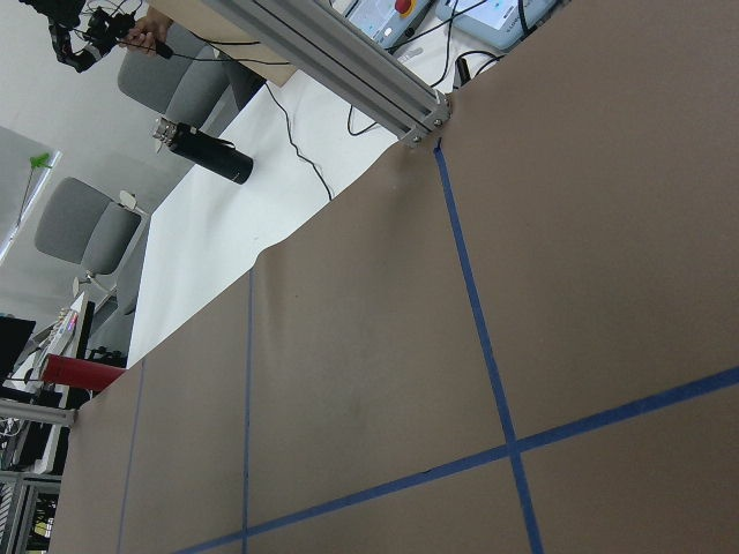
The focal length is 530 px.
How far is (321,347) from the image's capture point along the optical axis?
2.186ft

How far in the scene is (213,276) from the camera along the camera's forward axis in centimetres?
123.5

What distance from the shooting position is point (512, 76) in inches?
22.29

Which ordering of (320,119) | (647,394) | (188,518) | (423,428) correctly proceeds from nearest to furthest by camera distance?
(647,394), (423,428), (188,518), (320,119)

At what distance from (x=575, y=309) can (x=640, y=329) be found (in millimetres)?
53

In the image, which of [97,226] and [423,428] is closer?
[423,428]

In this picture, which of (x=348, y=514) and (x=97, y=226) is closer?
(x=348, y=514)

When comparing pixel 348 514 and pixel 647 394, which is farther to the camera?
pixel 348 514

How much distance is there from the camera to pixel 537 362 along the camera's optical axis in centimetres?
44.0

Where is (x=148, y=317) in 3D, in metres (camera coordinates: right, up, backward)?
(-0.609, -0.117, -1.463)

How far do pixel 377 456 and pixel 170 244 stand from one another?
1181 millimetres

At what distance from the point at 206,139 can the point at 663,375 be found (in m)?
1.068

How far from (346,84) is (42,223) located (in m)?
2.725

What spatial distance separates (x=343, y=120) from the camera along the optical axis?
1.022m

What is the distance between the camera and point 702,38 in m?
0.422

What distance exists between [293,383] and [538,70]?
1.518ft

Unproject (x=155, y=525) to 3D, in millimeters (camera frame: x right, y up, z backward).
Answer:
(-340, -395, -840)

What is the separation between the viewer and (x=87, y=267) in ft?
9.386

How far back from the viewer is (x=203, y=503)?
2.473 feet

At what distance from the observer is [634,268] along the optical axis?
405 mm

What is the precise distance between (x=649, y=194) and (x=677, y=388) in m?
0.150

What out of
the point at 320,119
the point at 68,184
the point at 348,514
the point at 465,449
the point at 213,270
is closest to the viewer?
the point at 465,449

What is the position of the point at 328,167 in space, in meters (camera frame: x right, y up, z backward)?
(-0.080, 0.203, -1.006)
